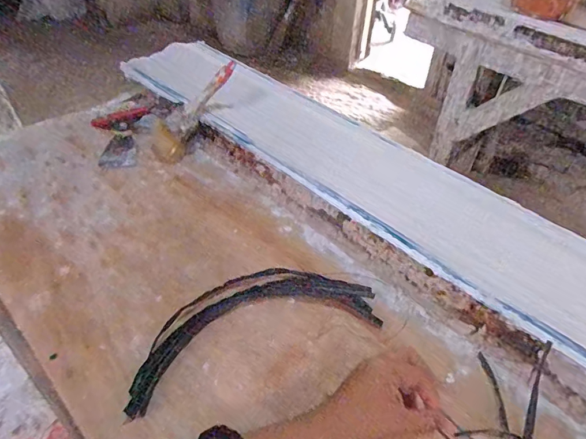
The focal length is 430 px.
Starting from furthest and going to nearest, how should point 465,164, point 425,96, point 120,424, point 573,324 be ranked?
1. point 425,96
2. point 465,164
3. point 573,324
4. point 120,424

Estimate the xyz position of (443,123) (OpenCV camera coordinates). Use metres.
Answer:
(0.523, -0.336, 1.523)

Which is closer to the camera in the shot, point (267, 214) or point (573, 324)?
point (573, 324)

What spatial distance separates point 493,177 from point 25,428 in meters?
2.269

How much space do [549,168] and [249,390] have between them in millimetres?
2242

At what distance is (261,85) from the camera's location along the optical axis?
30.66 inches

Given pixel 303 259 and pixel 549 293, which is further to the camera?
pixel 303 259

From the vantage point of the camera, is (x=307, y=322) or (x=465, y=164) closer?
(x=307, y=322)

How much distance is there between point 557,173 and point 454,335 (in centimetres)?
204.8

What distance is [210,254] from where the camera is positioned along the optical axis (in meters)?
0.598

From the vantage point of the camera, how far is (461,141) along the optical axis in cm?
151.1

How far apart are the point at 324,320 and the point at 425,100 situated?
2.481 meters

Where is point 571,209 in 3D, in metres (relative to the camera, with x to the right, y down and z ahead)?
(1.378, -0.051, 2.175)

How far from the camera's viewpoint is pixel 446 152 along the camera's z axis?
1566 mm

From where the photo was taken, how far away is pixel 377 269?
588 mm

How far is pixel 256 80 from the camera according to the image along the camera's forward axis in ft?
2.535

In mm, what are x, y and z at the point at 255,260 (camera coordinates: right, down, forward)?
(-52, 57, 600)

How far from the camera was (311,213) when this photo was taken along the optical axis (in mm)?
652

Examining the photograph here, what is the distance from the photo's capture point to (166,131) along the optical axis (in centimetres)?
75.2

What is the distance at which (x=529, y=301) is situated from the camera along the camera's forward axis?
0.492 m

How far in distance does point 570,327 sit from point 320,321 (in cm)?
27.1

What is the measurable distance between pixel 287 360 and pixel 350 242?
20.2 centimetres

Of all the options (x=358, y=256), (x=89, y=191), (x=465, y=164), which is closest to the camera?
(x=358, y=256)
